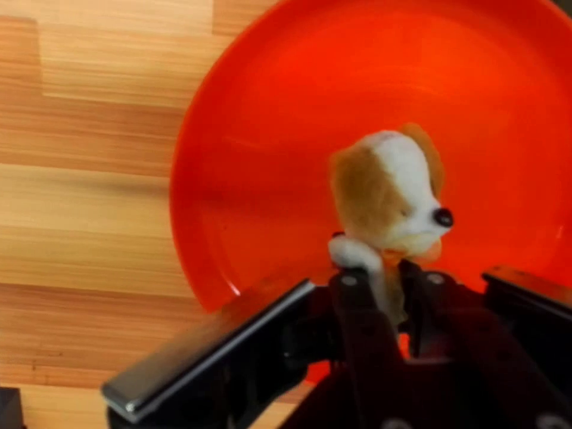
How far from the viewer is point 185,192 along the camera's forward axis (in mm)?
190

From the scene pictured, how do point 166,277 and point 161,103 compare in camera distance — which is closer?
point 161,103

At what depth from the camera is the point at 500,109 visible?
188 mm

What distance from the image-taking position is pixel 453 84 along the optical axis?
185 mm

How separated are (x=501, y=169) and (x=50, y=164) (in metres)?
0.20

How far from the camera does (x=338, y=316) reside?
0.347ft

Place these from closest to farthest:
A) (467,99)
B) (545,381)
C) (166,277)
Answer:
(545,381) < (467,99) < (166,277)

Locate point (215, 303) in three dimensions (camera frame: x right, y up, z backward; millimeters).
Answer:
(-33, -42, -207)

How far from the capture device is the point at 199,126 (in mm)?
181

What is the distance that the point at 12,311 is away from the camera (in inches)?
9.03

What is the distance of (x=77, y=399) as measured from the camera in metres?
0.25

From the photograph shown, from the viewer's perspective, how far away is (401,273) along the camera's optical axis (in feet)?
0.45

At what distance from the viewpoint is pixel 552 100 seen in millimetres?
183

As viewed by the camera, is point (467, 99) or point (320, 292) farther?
point (467, 99)

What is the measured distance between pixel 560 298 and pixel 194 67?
158mm

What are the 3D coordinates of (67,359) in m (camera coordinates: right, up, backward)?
(-0.118, -0.078, -0.239)

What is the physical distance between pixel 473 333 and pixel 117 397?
2.94 inches

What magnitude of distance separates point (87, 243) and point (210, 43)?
0.11 metres

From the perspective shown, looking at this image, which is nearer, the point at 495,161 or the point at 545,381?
the point at 545,381

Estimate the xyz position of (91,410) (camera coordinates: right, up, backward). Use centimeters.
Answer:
(-11.0, -11.1, -25.0)

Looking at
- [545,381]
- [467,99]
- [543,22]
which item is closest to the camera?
[545,381]

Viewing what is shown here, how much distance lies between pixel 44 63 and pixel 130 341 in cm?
14.1

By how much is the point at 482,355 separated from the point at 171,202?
0.14 m
